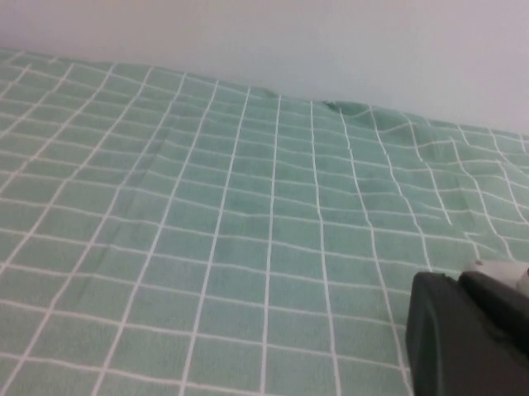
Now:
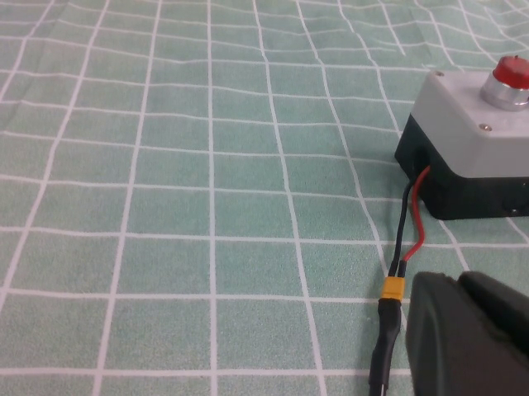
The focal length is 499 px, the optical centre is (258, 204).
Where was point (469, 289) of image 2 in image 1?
on the gripper
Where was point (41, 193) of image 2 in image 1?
[118, 335]
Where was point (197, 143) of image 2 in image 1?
[255, 295]
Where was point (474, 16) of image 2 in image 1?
[518, 185]
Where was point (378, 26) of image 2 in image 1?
[426, 190]
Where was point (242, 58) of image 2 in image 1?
[300, 214]
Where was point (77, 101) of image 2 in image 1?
[156, 247]
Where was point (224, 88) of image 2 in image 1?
[282, 244]
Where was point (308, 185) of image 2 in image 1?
[353, 349]
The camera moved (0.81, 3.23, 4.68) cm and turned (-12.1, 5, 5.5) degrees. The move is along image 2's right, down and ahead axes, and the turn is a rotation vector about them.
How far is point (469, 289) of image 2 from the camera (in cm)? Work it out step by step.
In image 1: it moves with the camera, so can't triangulate
Depth: about 10.5 cm
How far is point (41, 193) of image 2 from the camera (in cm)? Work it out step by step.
In image 1: (118, 335)
Lens distortion: small
Without the rotation = (118, 335) rotated by (12.1, -5, -5.5) degrees = (84, 244)
Parallax in y = 244 - 193 = 51 px
Pixels from centre = 244 - 204 = 40 px
Depth = (focal length * move down - pixels from centre * move ahead) / parallax = (499 * 3.23 - 40 * 4.68) / 51 = (1611.77 - 187.2) / 51 = 1424.57 / 51 = 27.9 cm
